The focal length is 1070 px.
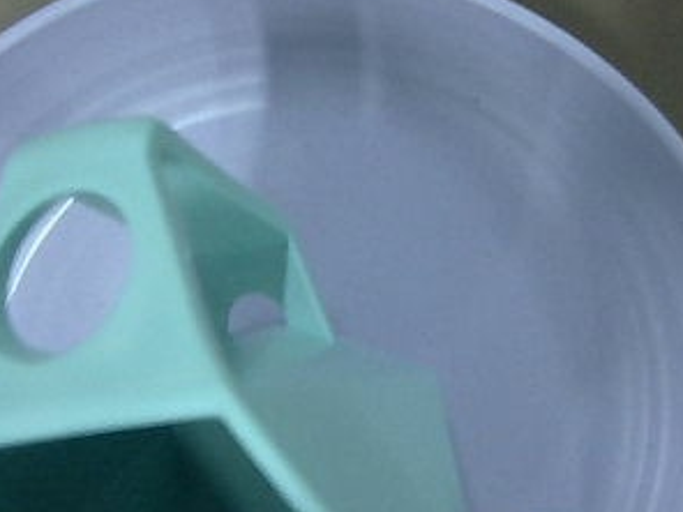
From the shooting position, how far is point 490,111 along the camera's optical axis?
0.723 feet

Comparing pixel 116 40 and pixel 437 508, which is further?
pixel 116 40

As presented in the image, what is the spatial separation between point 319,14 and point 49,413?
0.360ft

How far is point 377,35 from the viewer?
215 mm

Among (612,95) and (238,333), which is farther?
(238,333)

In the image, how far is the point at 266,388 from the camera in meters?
0.133

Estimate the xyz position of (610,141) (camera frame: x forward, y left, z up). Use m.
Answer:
(0.214, -0.054, 0.023)

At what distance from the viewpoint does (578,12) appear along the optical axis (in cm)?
22.6

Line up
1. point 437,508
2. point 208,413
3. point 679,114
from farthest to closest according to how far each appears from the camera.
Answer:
point 679,114, point 437,508, point 208,413

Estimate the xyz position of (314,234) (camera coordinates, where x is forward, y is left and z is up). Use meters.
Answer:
(0.232, 0.006, 0.005)

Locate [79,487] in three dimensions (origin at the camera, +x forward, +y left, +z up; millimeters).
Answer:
(191, 46, -41)

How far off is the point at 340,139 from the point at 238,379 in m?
0.107

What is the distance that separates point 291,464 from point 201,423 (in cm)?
11.0

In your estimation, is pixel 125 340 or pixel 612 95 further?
pixel 612 95

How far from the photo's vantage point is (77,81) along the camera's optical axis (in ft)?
0.716

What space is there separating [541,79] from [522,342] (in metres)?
0.059

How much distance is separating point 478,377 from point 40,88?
0.364 feet

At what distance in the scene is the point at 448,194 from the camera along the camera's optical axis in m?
0.229

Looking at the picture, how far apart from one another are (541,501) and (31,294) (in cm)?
12.1

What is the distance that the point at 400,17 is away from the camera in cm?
21.0

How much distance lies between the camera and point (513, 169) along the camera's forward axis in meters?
0.225

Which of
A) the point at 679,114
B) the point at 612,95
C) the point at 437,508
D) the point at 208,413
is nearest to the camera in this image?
the point at 208,413

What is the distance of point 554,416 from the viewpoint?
0.236 m
